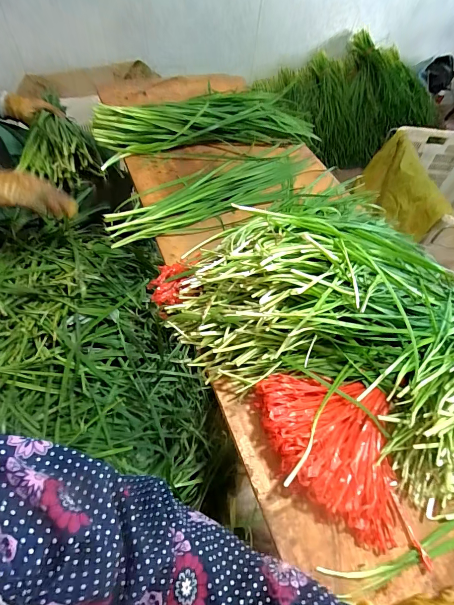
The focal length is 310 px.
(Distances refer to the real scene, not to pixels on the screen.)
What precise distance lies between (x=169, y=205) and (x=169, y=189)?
0.185 feet

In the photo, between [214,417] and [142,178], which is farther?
[214,417]

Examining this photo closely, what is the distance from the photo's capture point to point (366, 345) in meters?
0.45

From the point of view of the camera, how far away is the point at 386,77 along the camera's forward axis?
6.577 ft

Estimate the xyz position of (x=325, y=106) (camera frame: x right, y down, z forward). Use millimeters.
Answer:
(605, -1202, 1911)

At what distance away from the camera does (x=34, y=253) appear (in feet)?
2.19

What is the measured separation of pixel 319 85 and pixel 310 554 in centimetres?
241.5

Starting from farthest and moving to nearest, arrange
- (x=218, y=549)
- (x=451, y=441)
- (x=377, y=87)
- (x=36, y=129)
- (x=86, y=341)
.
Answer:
1. (x=377, y=87)
2. (x=36, y=129)
3. (x=86, y=341)
4. (x=451, y=441)
5. (x=218, y=549)

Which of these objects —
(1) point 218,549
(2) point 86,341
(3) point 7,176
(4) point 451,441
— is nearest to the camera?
(1) point 218,549

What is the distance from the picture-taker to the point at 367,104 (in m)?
1.93

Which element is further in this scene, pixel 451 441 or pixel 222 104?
pixel 222 104

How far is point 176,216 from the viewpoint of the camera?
616 mm

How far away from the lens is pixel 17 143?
0.80 metres

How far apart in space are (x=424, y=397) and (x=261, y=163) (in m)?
0.60

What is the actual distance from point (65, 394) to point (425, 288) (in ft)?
2.28

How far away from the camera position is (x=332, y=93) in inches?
80.79

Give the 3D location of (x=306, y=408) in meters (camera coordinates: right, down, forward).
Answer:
(0.101, 0.134, 0.401)

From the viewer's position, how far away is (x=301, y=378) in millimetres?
427

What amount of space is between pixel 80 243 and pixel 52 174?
0.562ft

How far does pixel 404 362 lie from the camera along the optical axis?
445 mm

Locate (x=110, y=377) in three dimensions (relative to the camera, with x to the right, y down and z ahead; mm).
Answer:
(-243, 156, 662)

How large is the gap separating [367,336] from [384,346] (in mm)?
38

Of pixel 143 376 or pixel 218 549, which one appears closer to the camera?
pixel 218 549
